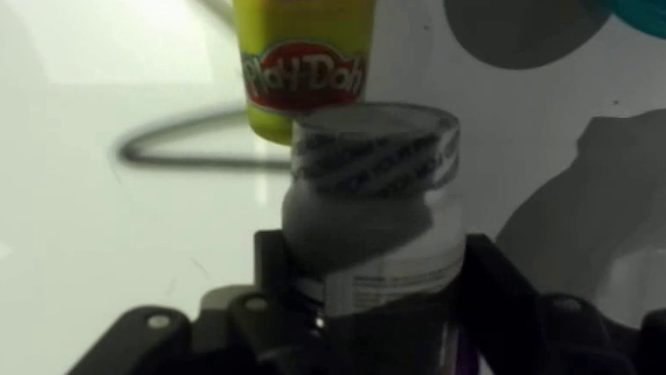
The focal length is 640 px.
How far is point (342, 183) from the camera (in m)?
0.144
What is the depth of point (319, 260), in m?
0.147
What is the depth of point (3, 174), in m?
0.259
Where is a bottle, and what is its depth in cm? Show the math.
Location: (372, 209)
Edges: (288, 249), (461, 259)
Size in the image = √((461 - 288)² + (259 - 249)²) = 173 px
Real size ≈ 4.0 cm
Distance from the camera = focal length × real size / size in the image = 640 × 4.0 / 173 = 14.8 cm
